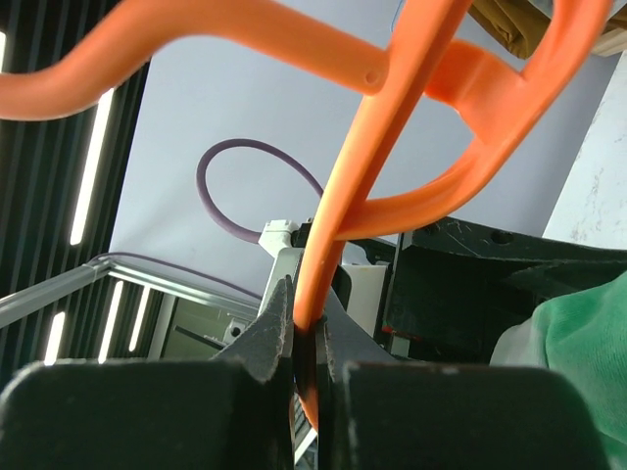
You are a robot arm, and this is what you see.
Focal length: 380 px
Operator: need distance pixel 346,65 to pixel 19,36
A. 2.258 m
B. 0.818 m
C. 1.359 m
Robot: A
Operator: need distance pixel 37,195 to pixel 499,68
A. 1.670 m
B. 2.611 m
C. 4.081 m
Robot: B
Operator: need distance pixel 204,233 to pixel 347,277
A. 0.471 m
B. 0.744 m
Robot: B
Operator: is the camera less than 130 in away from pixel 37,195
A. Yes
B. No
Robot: A
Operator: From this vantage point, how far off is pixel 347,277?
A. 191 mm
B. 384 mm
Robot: A
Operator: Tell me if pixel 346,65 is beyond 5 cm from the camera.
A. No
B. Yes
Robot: B
